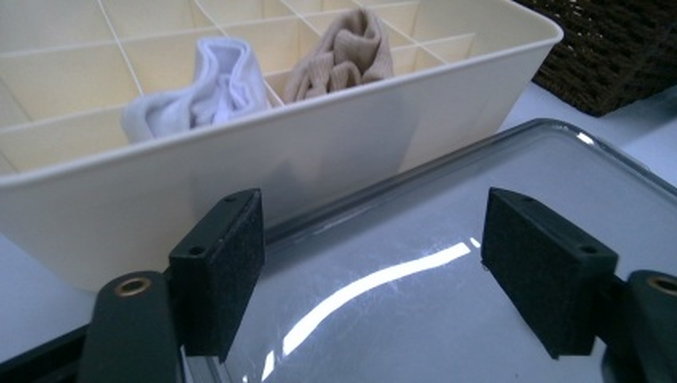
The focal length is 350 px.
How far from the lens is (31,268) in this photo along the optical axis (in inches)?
5.83

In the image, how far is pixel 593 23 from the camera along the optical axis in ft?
0.872

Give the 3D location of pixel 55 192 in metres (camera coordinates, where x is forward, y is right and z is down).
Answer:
(0.096, -0.079, 0.000)

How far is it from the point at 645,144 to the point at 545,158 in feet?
0.336

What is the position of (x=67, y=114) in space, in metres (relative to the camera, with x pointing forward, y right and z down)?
(0.197, -0.155, -0.044)

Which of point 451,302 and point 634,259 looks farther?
point 634,259

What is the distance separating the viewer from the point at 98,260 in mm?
126

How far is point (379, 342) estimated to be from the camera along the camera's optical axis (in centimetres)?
14.4

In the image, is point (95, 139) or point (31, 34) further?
point (31, 34)

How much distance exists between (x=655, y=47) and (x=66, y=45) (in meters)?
0.403

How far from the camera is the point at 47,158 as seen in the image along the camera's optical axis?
146 millimetres

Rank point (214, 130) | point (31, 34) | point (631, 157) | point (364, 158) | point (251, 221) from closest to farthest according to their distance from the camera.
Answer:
point (251, 221), point (214, 130), point (364, 158), point (31, 34), point (631, 157)

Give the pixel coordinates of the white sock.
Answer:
(203, 88)

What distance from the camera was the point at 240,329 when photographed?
141 millimetres

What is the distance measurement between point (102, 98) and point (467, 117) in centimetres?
21.4

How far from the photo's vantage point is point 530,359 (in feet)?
0.477

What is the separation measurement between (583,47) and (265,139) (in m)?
0.289

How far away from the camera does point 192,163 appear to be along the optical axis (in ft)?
0.373

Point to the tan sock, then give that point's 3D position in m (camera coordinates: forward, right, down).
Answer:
[344, 51], at (0.157, 0.003, -0.063)
